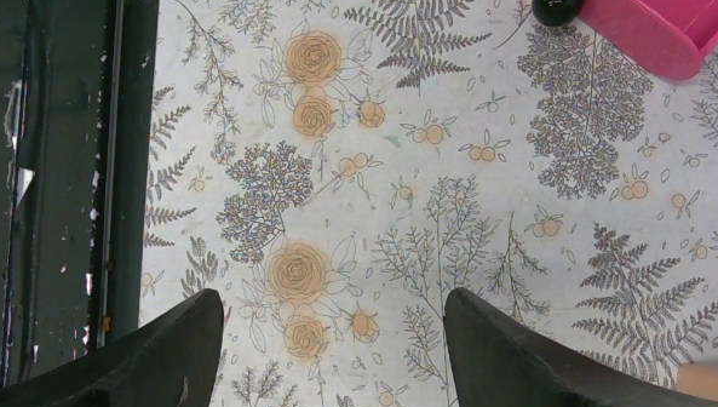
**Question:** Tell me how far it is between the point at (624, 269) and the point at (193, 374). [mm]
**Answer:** approx 295 millimeters

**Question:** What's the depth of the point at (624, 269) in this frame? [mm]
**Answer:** The point at (624, 269) sits about 329 millimeters away.

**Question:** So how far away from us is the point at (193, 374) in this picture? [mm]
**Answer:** Its depth is about 115 millimeters.

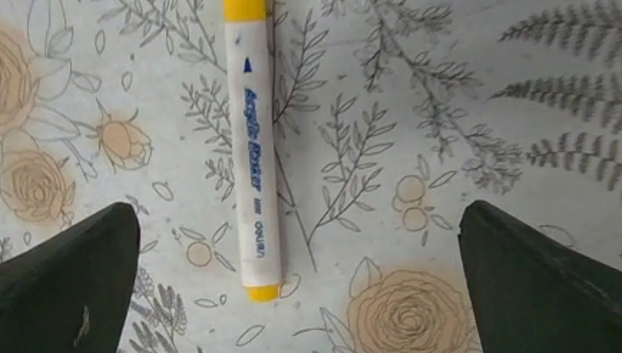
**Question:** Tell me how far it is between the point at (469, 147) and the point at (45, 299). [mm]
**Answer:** approx 141 millimeters

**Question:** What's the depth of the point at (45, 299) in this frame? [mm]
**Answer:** The point at (45, 299) sits about 97 millimeters away.

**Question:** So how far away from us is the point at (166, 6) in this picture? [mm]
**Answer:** Its depth is about 199 millimeters.

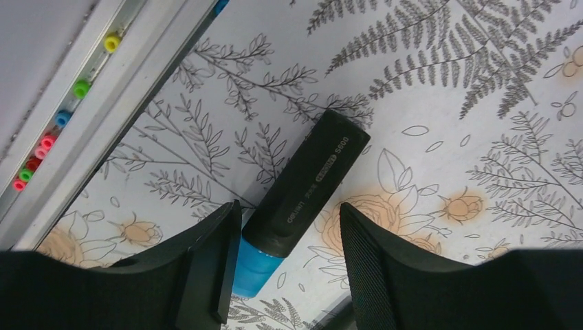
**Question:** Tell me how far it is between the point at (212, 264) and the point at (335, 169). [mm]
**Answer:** approx 64 millimeters

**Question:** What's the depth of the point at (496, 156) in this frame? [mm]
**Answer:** The point at (496, 156) sits about 146 millimeters away.

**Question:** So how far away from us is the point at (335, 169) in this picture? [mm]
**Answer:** Its depth is about 130 millimeters.

